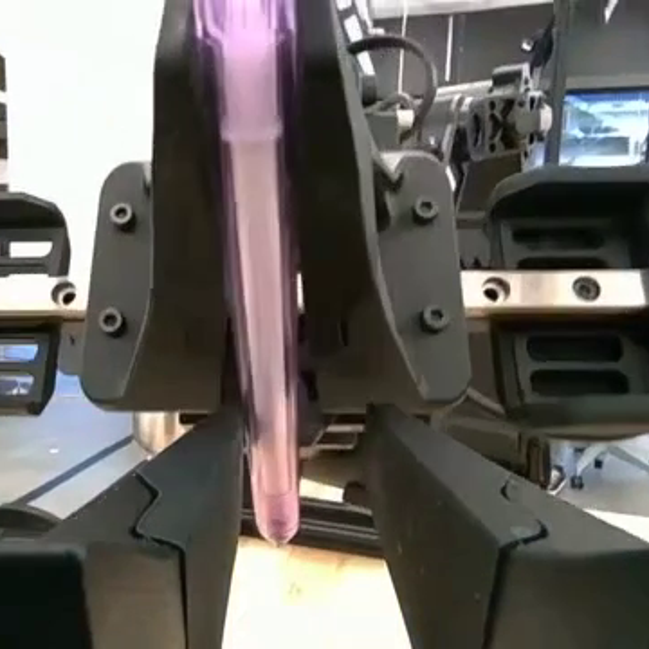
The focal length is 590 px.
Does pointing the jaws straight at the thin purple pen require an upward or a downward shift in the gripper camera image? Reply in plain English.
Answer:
To point right at the thin purple pen, the image-frame shift for the gripper is up.
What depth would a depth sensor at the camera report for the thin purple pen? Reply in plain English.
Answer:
From where the picture was taken, the thin purple pen is about 9.1 centimeters away.
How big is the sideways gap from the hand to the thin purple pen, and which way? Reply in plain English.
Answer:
The side-to-side move that centers the gripper on the thin purple pen is 0.9 centimeters left.
